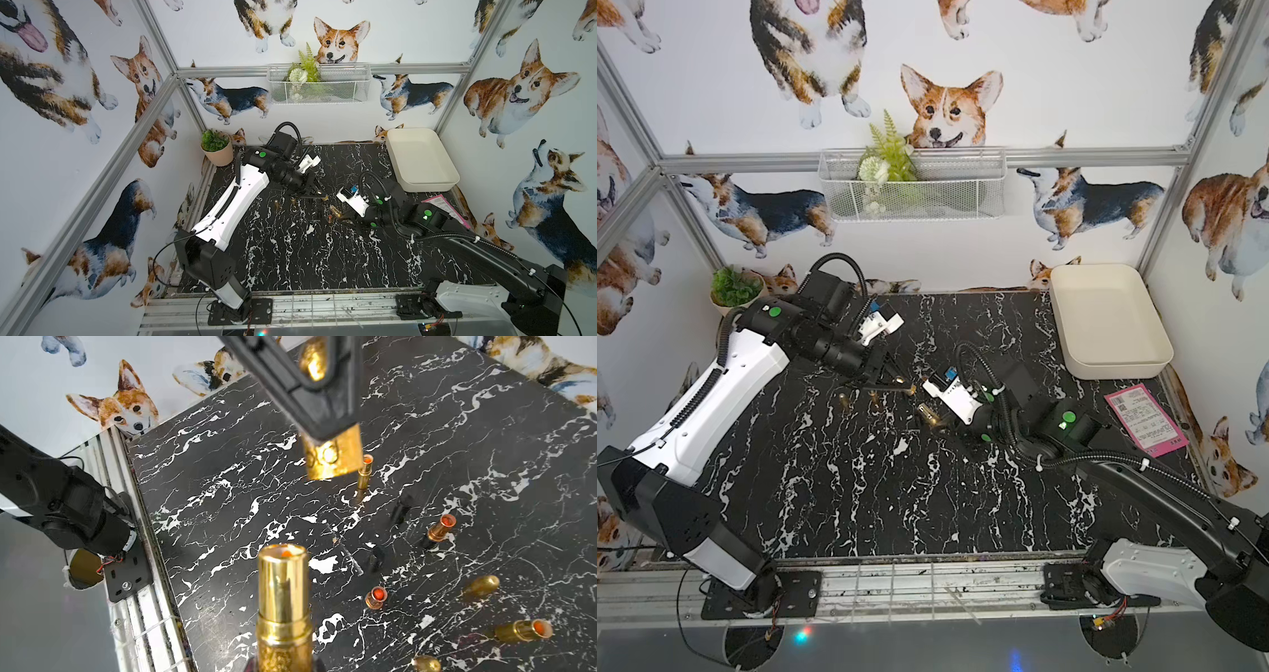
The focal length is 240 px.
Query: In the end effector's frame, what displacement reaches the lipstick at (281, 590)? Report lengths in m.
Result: 0.002 left, 0.044 up, 0.008 back
